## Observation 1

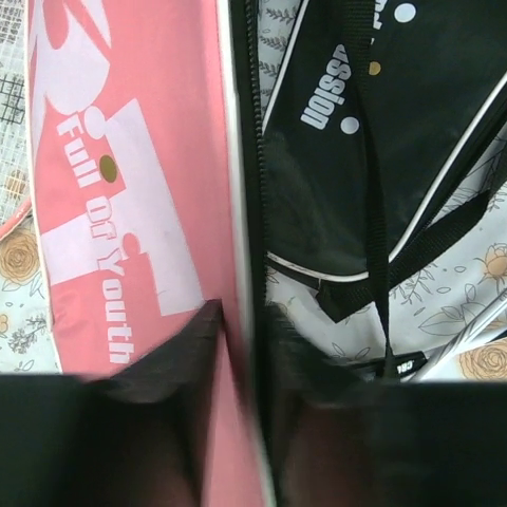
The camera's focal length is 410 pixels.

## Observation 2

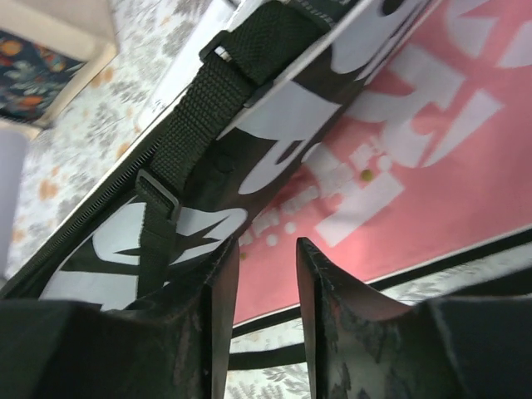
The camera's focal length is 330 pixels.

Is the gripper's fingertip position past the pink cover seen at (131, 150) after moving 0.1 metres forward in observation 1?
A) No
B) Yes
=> B
